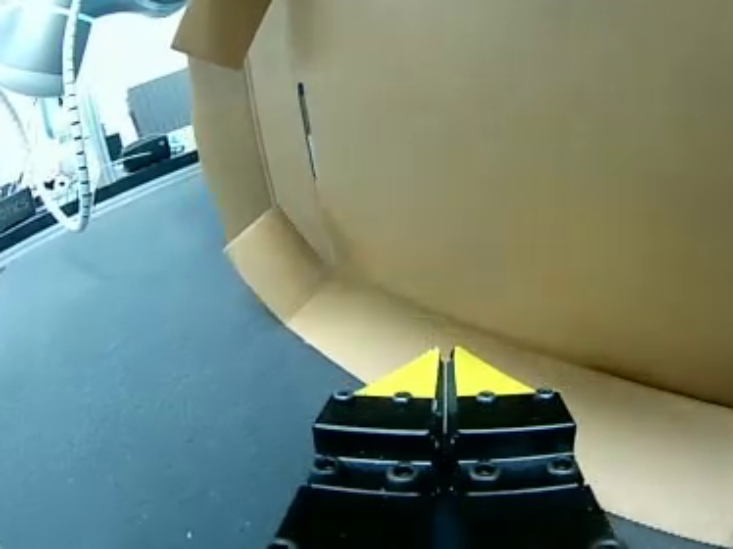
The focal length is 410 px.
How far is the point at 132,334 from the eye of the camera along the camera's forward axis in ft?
0.654

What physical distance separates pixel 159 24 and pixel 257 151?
3.270 m

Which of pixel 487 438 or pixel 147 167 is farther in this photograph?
pixel 147 167

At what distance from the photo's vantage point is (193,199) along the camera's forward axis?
459 mm

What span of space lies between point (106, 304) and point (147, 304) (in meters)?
0.045

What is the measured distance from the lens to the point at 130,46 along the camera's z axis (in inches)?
93.61

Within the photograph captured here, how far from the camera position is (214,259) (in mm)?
268

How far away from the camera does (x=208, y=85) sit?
20.2 cm

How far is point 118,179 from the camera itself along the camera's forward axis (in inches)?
42.59

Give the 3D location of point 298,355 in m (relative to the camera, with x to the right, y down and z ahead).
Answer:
(-0.027, 0.032, 0.160)

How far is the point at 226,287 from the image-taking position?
8.97 inches

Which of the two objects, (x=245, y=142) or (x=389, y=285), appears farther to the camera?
(x=245, y=142)

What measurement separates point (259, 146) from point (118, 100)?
10.074 ft

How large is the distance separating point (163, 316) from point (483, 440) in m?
0.190

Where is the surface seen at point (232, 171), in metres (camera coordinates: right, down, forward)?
(-0.078, -0.055, 0.222)

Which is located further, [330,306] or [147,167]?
[147,167]

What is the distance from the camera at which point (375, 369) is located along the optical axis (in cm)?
14.6
